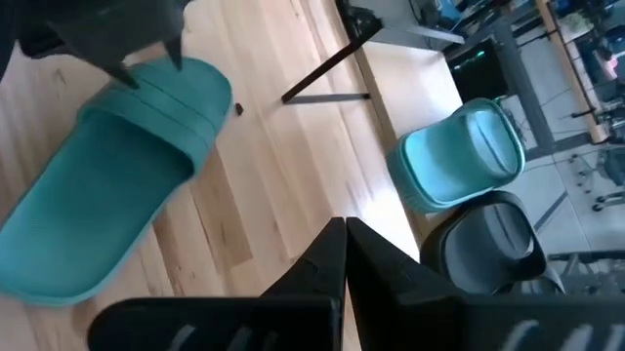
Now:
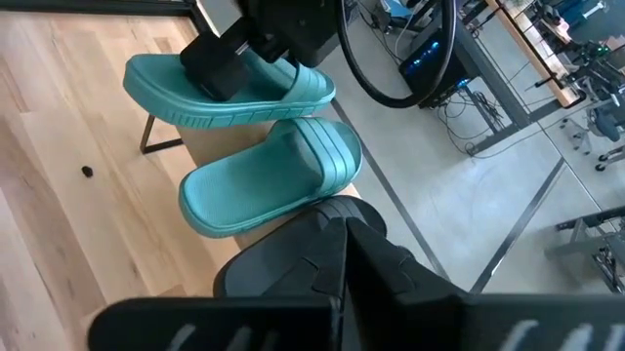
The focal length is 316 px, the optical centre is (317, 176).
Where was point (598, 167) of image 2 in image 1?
[595, 207]
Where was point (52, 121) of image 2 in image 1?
[207, 47]
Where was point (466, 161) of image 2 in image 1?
hidden
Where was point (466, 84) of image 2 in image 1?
[501, 100]
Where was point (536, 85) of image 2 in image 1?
[572, 115]
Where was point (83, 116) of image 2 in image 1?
[234, 48]
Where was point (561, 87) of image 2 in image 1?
[596, 122]
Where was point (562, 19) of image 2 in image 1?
[613, 55]
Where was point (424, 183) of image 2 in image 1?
hidden
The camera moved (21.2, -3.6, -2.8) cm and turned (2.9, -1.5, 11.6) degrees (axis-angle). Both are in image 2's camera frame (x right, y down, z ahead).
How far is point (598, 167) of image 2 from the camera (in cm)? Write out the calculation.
In image 1: (595, 207)
Lens distortion: small
Without the rotation = (595, 207) rotated by (-2.9, 1.5, -11.6) degrees = (613, 165)
Disparity in x = 613 - 598 = 15 px
Pixels from centre = 613 - 317 = 296 px
Depth = (focal length * move right - pixels from centre * move ahead) / disparity = (316 * 21.2 - 296 * (-2.8)) / 15 = (6699.2 - (-828.8)) / 15 = 7528 / 15 = 501.9 cm
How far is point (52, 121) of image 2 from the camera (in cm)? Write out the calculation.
In image 1: (207, 47)
Lens distortion: small
Without the rotation = (207, 47) rotated by (-2.9, 1.5, -11.6) degrees = (197, 89)
Disparity in x = 197 - 52 = 145 px
Pixels from centre = 197 - 317 = -120 px
Depth = (focal length * move right - pixels from centre * move ahead) / disparity = (316 * 21.2 - (-120) * (-2.8)) / 145 = (6699.2 - 336) / 145 = 6363.2 / 145 = 43.9 cm
